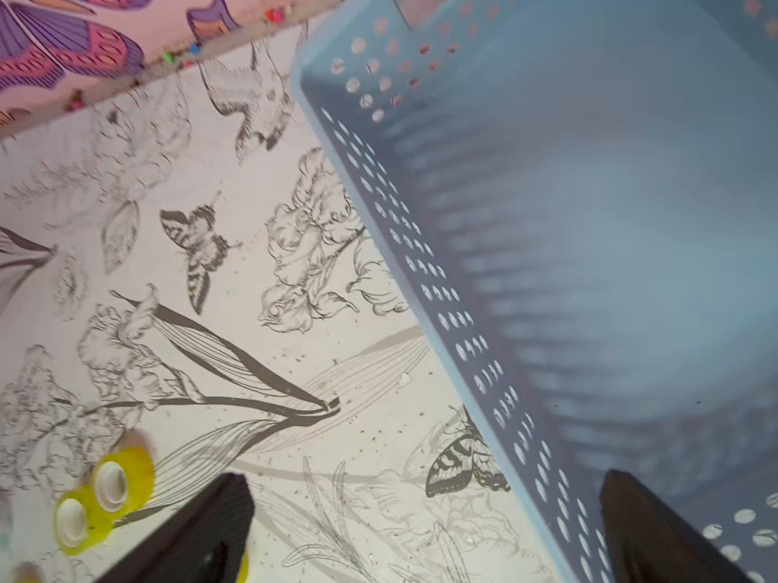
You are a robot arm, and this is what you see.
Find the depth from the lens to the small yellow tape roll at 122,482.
30.5 cm
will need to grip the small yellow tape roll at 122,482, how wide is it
5.2 cm
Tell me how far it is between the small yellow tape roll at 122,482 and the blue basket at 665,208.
43.3 cm
